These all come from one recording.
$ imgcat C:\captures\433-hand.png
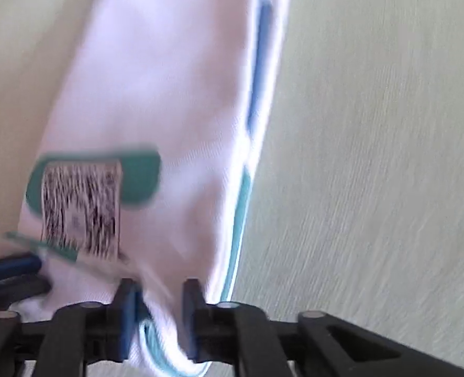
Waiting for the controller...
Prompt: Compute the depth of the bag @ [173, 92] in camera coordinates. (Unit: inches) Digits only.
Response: 9.4

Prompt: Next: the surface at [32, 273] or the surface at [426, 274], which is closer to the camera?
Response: surface at [426, 274]

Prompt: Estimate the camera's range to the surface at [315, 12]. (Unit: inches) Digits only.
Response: 9.7

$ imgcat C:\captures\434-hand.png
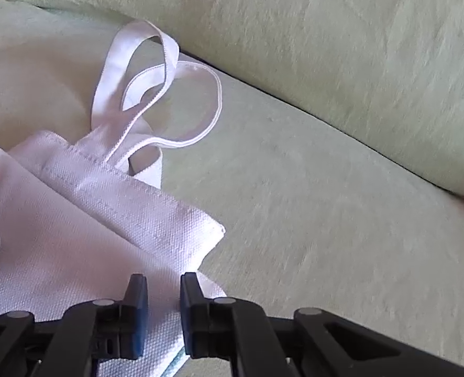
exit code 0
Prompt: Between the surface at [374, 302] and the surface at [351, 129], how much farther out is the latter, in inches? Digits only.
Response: 9.3

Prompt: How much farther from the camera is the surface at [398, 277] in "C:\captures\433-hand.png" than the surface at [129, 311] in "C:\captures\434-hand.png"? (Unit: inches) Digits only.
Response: 2.2

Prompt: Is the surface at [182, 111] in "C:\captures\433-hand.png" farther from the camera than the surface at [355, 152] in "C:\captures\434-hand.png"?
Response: nope

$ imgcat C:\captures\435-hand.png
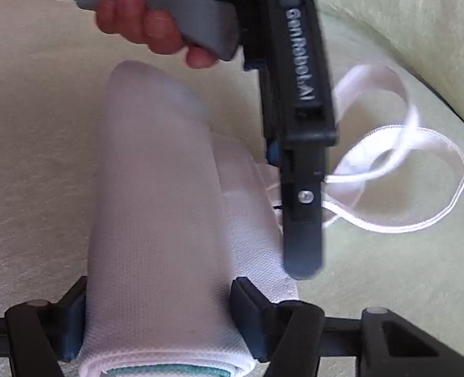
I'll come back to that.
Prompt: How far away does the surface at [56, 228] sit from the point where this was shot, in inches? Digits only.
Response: 11.2

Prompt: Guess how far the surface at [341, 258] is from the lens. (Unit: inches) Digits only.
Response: 12.4

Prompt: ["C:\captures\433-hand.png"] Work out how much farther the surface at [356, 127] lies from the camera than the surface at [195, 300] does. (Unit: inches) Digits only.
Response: 3.5

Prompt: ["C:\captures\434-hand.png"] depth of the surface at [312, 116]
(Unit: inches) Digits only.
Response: 20.5

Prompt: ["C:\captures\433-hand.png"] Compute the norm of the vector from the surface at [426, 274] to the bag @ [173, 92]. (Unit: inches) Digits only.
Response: 6.9

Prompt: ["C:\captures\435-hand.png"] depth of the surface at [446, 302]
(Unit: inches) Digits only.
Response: 11.8

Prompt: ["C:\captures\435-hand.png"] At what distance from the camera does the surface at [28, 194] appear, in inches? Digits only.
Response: 11.9

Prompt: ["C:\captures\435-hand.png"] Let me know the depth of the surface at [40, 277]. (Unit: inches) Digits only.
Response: 10.0

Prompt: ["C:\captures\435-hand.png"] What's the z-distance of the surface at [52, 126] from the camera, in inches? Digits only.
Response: 14.5

